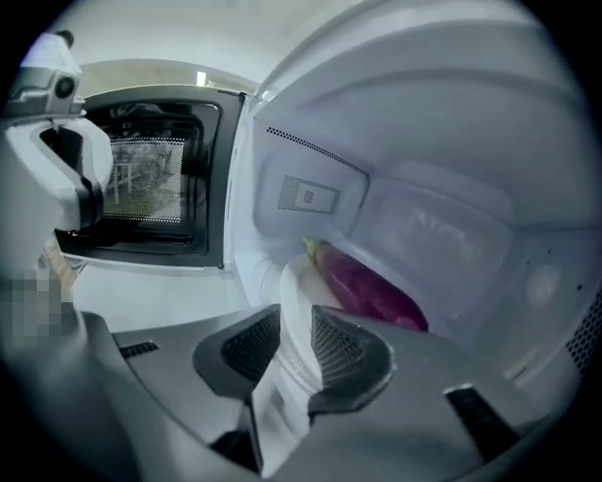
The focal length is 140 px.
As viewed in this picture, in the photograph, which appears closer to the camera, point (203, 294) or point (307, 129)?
point (307, 129)

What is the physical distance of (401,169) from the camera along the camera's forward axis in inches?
8.37

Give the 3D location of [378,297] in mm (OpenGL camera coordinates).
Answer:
(71, -55, -113)

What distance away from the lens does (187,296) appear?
159 millimetres

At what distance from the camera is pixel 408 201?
0.223m

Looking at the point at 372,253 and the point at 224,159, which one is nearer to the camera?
the point at 224,159

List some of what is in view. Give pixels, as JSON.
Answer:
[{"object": "white plate", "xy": [293, 283]}]

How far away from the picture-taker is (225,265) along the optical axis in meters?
0.206

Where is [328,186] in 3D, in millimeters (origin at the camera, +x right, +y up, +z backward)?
(56, 96, -261)

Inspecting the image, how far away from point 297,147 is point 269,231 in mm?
125

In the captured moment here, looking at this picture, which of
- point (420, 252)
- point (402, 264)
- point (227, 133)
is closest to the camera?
point (227, 133)

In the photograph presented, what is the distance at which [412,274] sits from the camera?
215 millimetres

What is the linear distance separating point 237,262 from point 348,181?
0.248 metres

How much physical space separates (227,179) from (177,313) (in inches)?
7.00

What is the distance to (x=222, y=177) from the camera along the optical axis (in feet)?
0.495

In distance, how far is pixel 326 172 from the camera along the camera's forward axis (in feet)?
0.764

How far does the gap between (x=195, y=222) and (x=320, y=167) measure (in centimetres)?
20.4

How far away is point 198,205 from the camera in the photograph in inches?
6.22
